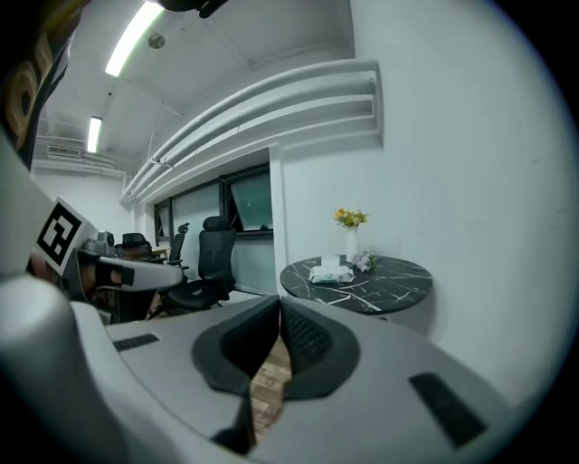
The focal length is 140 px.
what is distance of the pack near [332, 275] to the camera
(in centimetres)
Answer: roughly 55.7 cm
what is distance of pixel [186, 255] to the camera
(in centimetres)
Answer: roughly 233.7 cm
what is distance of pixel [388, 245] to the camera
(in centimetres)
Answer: roughly 95.5 cm
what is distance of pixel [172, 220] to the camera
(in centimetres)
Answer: roughly 249.2 cm
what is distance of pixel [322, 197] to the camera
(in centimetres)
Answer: roughly 114.5 cm
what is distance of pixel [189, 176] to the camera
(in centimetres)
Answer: roughly 174.2 cm
